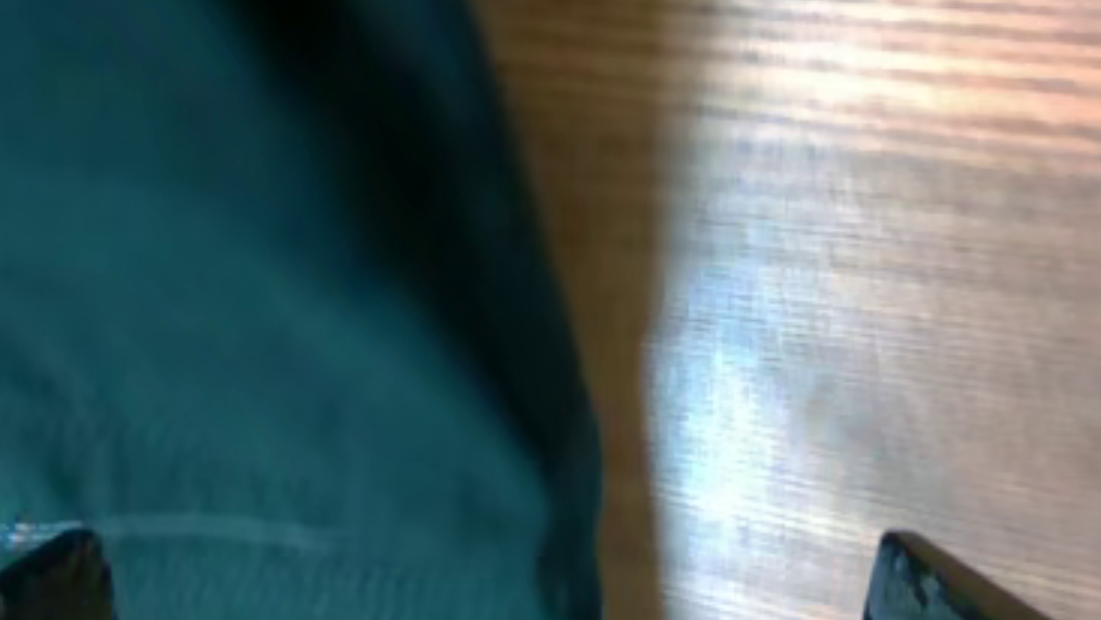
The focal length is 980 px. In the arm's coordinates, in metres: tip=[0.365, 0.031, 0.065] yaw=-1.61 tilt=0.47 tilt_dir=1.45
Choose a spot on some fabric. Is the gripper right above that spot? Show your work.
Fabric: at (37, 248)
Spot straight below the gripper: (704, 279)
Offset right in the image ≈ -0.130 m
Offset up in the image ≈ -0.014 m, after correcting for the viewing angle (in raw pixels, the point is above the landing spot)
Image right, in the arm's axes = (cos(yaw), sin(yaw)) = (cos(-1.61), sin(-1.61)) = (-0.039, -0.999)
Image up, in the arm's axes = (-sin(yaw), cos(yaw)) = (0.999, -0.039)
Move = offset right * image right + offset up * image up = -0.130 * (-0.039, -0.999) + (-0.014) * (0.999, -0.039) = (-0.009, 0.130) m
Goal = tip + move = (0.365, 0.031) + (-0.009, 0.130) = (0.356, 0.161) m
Length of the move = sqrt((-0.009)^2 + 0.130^2) = 0.130 m
Lined up (within 0.02 m)? 0.130 >= 0.02, so no
